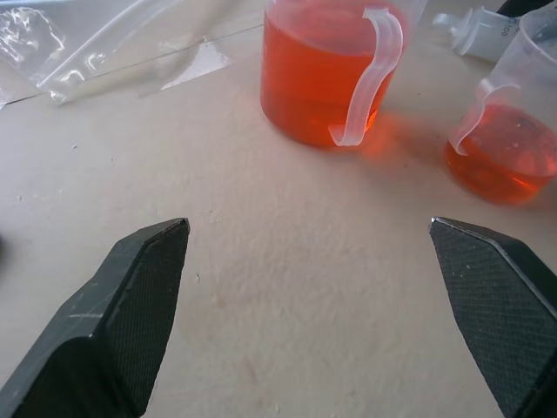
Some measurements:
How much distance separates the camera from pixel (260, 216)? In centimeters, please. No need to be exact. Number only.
21
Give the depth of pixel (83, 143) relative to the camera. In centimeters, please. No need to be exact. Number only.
22
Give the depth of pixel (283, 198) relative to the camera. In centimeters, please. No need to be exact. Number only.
22
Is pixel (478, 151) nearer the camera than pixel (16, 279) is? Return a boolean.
False
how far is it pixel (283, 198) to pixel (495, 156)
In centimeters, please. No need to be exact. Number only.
13
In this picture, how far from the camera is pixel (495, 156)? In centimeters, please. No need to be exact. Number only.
21
